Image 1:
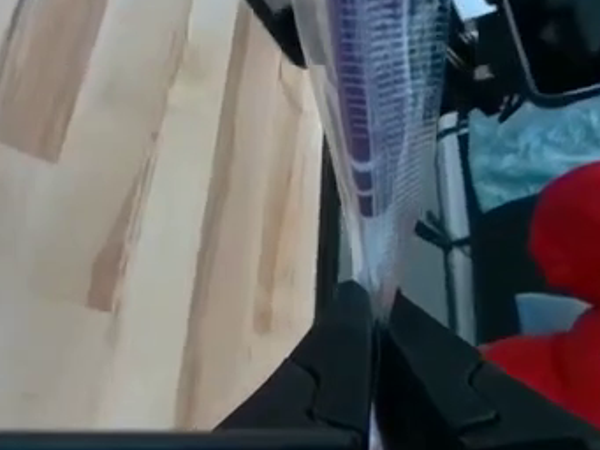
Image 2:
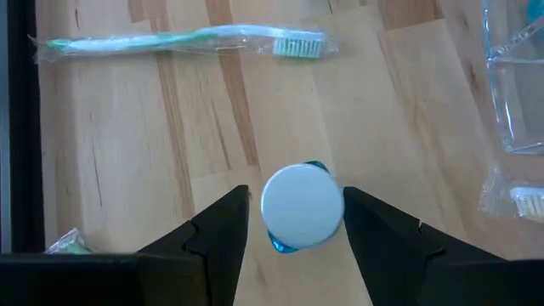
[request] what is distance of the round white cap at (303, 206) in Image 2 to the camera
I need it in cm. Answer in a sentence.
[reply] The distance between the lens and the round white cap at (303, 206) in Image 2 is 7.4 centimeters.
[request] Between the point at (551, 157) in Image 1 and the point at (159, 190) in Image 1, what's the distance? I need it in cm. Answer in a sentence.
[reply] Going straight from the point at (551, 157) in Image 1 to the point at (159, 190) in Image 1 covers 222.4 centimeters.
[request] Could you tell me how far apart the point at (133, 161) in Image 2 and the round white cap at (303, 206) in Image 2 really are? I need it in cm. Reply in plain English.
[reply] Straight-line distance, the point at (133, 161) in Image 2 to the round white cap at (303, 206) in Image 2: 13.9 centimeters.
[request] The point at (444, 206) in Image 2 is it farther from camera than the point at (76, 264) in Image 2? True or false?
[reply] True
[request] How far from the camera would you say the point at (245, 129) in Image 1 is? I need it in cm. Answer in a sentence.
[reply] The distance between the lens and the point at (245, 129) in Image 1 is 38.8 centimeters.
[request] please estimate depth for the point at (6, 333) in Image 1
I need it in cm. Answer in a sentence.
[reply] The camera is separated from the point at (6, 333) in Image 1 by 24.5 centimeters.
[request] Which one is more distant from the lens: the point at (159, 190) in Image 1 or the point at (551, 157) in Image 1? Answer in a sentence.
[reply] Ranking the point at (159, 190) in Image 1 and the point at (551, 157) in Image 1 by depth, the farther comes out as the point at (551, 157) in Image 1.
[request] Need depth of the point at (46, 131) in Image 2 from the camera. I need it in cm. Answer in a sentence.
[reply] The camera sees the point at (46, 131) in Image 2 at a depth of 18.2 centimeters.
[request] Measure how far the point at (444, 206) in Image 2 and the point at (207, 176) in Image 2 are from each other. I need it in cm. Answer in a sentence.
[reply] A string stretched from the point at (444, 206) in Image 2 to the point at (207, 176) in Image 2 would measure 13.8 centimeters.
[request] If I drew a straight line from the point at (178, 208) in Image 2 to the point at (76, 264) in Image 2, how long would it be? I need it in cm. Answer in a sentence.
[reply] The direct distance between the point at (178, 208) in Image 2 and the point at (76, 264) in Image 2 works out to 13.7 centimeters.
